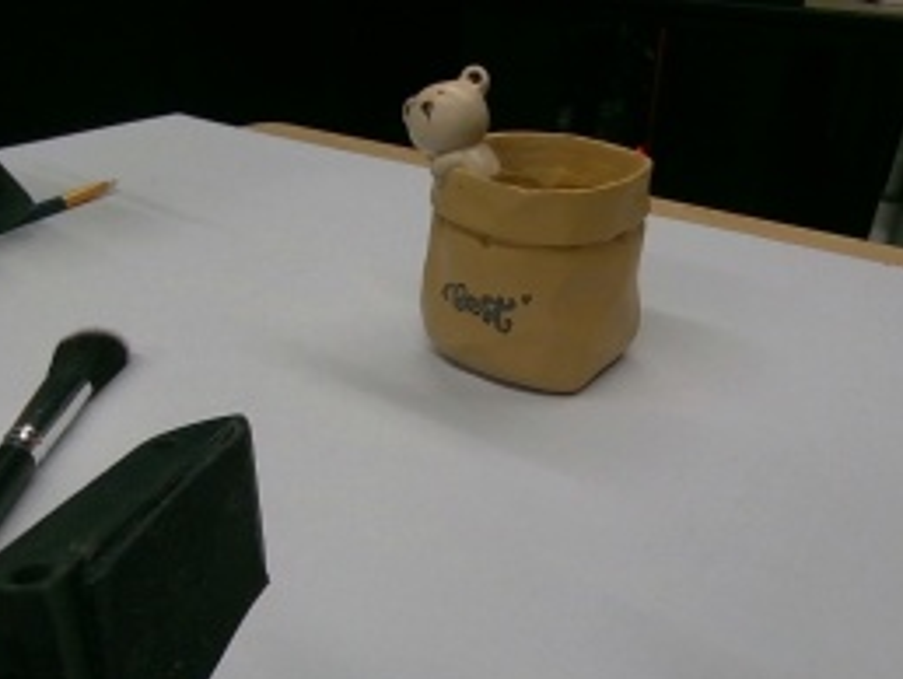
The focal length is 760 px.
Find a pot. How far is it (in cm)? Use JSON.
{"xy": [540, 285], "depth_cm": 26.0}
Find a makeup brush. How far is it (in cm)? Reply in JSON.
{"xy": [12, 453], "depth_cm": 23.1}
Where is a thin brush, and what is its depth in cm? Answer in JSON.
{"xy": [47, 208], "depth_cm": 43.9}
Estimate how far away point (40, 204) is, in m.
0.439
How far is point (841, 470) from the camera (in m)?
0.249
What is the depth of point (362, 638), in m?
0.188
